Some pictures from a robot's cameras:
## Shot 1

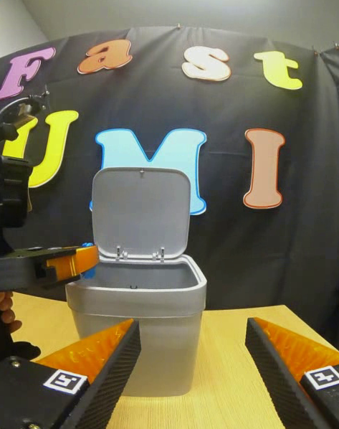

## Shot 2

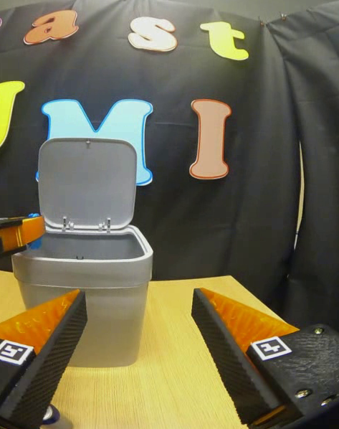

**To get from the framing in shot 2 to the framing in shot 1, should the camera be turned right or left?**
Left.

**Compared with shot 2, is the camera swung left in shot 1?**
Yes.

